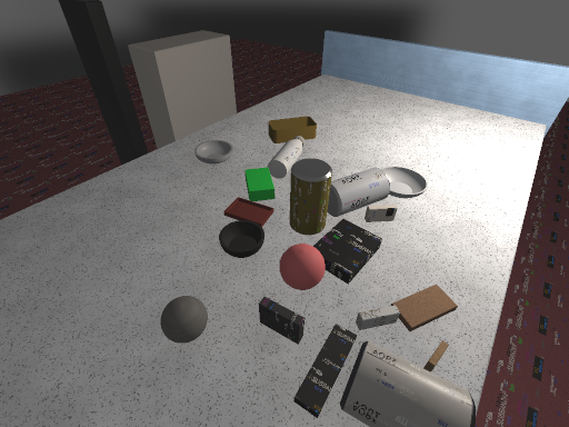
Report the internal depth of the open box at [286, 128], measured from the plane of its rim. ~3 cm
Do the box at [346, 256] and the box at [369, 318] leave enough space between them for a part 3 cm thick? Yes
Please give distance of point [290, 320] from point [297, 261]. ~8 cm
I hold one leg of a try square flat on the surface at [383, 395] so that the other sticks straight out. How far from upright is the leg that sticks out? ~32 degrees
